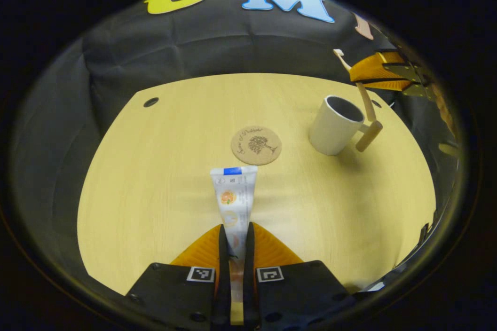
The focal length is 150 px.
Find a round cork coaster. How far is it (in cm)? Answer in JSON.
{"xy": [256, 144], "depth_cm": 26.6}
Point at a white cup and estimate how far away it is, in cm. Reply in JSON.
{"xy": [337, 123], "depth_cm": 18.7}
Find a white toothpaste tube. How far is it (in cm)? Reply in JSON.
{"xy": [233, 179], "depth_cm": 14.0}
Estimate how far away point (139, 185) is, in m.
0.232
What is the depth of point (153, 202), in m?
0.214
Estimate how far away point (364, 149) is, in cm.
23.7
